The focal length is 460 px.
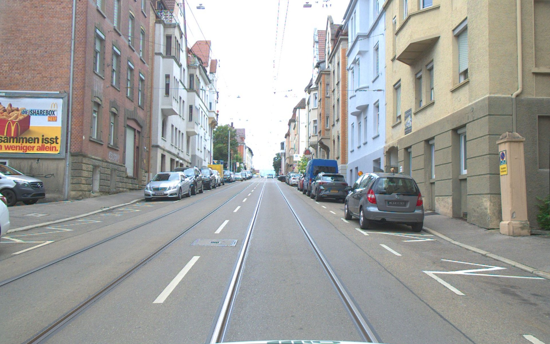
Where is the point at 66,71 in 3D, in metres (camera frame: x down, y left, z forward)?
(-4.43, 10.13, 22.05)

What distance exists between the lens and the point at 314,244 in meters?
10.0

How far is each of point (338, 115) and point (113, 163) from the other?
72.5 feet

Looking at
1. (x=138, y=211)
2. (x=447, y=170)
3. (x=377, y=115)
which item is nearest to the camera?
(x=447, y=170)

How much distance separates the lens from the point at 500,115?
12.9 meters

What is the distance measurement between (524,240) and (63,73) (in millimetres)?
20435

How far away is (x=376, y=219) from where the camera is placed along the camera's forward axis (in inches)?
510

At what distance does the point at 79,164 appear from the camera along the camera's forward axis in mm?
21683

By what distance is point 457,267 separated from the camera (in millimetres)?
7935

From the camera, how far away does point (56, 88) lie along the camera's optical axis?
21974 millimetres

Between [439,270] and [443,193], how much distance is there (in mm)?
9455

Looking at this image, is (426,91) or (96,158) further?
(96,158)

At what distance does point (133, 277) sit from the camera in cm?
665

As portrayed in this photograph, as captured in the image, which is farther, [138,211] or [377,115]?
[377,115]

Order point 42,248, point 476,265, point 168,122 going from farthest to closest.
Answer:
point 168,122
point 42,248
point 476,265

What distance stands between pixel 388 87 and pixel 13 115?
18510mm

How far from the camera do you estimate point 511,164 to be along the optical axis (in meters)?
11.9

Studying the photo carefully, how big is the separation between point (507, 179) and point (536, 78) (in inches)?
126

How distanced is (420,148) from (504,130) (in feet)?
19.3

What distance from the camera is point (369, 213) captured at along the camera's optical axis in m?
13.0

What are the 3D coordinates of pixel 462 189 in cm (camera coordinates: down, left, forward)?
(63, -606, 1536)

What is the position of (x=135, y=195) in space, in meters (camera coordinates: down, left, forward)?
(1.43, 8.10, 26.09)

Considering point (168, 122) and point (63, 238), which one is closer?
point (63, 238)
